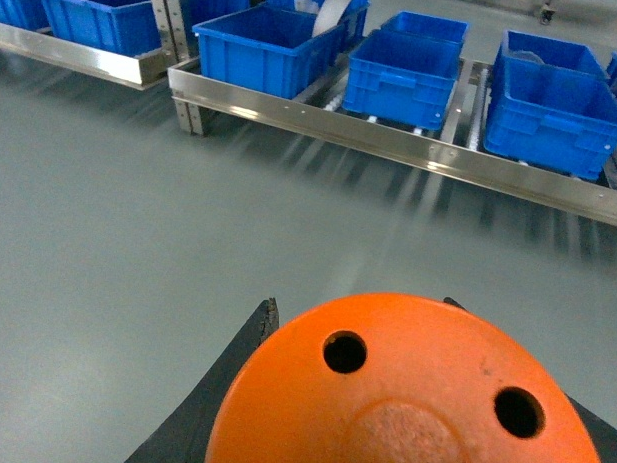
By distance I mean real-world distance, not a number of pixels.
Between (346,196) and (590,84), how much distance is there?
0.91 m

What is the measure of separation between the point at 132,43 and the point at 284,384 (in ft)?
5.43

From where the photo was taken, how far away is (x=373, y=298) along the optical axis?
8.1 centimetres

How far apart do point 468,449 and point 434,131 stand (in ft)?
4.39

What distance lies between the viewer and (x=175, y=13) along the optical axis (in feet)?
4.46

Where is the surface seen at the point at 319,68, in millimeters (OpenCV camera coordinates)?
(39, -590, 1453)

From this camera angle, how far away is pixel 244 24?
1485 mm

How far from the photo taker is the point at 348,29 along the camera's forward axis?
5.495 feet

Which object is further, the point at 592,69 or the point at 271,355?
the point at 592,69

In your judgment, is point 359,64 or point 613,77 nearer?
point 359,64

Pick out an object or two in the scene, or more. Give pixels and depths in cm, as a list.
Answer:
- orange cap (405, 391): 7.1 cm

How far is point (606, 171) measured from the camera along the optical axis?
1.15 m

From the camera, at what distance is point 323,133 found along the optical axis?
127.6cm

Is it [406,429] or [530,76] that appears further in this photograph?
[530,76]

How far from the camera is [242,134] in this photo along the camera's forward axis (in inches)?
68.64

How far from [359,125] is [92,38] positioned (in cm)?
101.9

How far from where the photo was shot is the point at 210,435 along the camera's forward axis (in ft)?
0.23

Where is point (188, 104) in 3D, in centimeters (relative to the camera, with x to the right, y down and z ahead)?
(-47.6, -50.4, 159.9)
